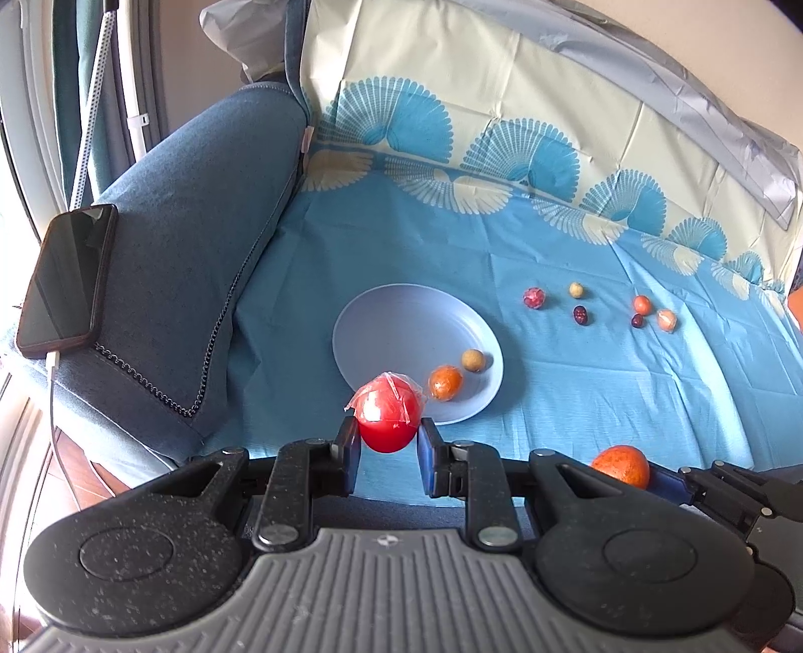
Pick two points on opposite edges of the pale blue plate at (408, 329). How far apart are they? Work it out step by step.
Actual span ≈ 20.1 cm
Edge pixels: (338, 316), (500, 383)
Span in the image = √((500 - 338)² + (383 - 316)²) = 175 px
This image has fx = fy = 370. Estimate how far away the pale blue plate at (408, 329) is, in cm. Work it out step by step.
Distance = focal length · actual span / span in the image = 370 · 20.1 / 175 = 42.5 cm
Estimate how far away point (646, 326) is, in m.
0.56
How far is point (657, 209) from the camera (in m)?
0.72
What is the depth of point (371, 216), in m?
0.61
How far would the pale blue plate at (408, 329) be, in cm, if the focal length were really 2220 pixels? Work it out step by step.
Distance = focal length · actual span / span in the image = 2220 · 20.1 / 175 = 255.0 cm
